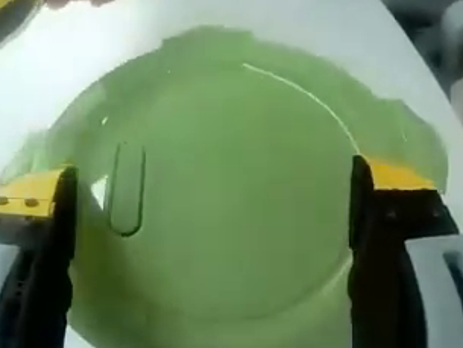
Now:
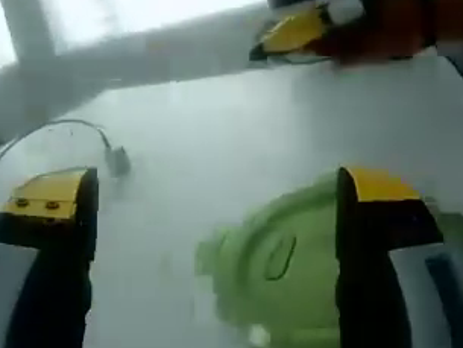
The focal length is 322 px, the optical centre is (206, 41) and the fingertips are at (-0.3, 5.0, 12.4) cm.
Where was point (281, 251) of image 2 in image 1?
[123, 179]
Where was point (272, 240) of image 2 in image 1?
[105, 155]
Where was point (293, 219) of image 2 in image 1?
[128, 118]
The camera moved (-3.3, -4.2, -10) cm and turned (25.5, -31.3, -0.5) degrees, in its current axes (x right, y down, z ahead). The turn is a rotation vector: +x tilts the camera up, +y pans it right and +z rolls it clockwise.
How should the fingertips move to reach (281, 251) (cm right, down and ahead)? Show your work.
Match in image 1: (123, 179)
Lens distortion: too large to triangulate
Depth by eye ≈ 19.6 cm
Right of the camera ≈ 5.6 cm
Down from the camera ≈ 15.5 cm
Offset = (right, down, depth) - fingertips = (5.6, 15.5, 19.6) - (-0.3, 5.0, 12.4) = (5.9, 10.5, 7.2) cm
Between the fingers? no
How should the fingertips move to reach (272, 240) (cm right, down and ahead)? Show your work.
Match in image 1: (105, 155)
Lens distortion: too large to triangulate
Depth by eye ≈ 20.9 cm
Right of the camera ≈ 5.1 cm
Down from the camera ≈ 15.3 cm
Offset = (right, down, depth) - fingertips = (5.1, 15.3, 20.9) - (-0.3, 5.0, 12.4) = (5.4, 10.3, 8.5) cm
Between the fingers? no
